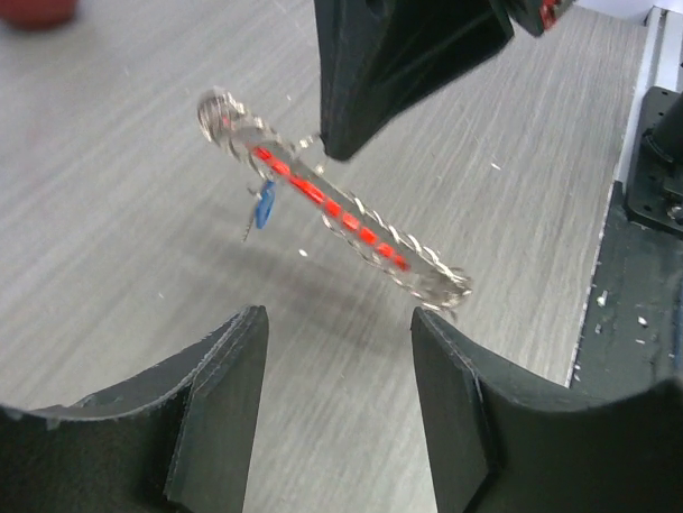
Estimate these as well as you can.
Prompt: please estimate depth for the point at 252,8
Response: 19.2 in.

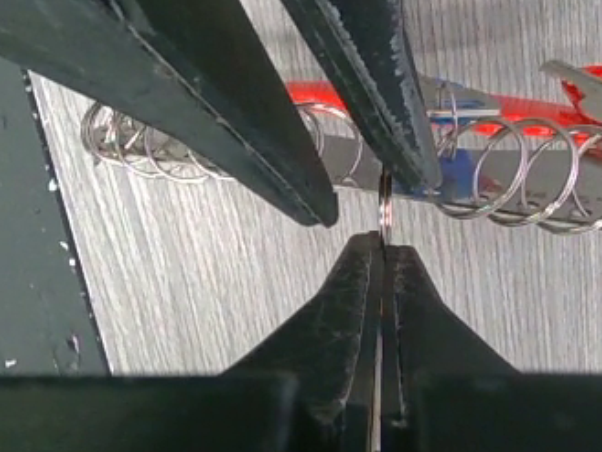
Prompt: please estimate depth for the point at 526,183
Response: 5.4 in.

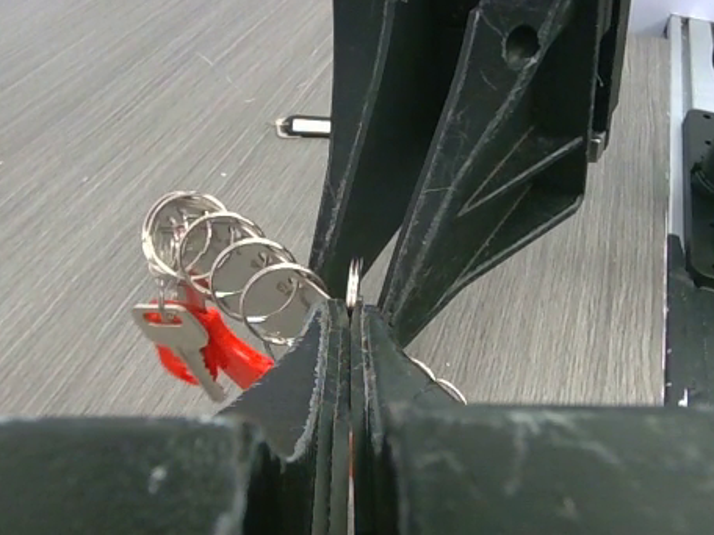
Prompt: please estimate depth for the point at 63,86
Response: 19.0 in.

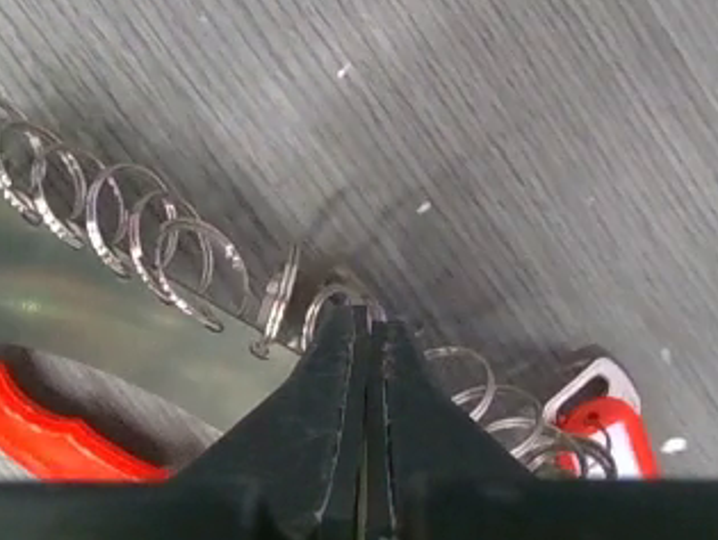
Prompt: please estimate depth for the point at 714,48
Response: 7.2 in.

